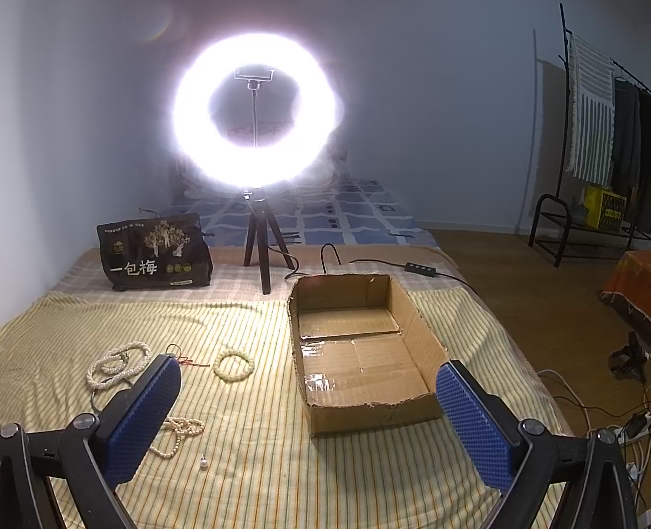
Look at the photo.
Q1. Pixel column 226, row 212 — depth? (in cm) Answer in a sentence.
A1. The distance between the lens and pixel column 226, row 212 is 109.8 cm.

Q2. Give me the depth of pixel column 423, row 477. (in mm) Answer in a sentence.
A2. Measured from the camera, pixel column 423, row 477 is 251 mm away.

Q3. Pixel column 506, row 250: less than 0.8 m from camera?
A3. No.

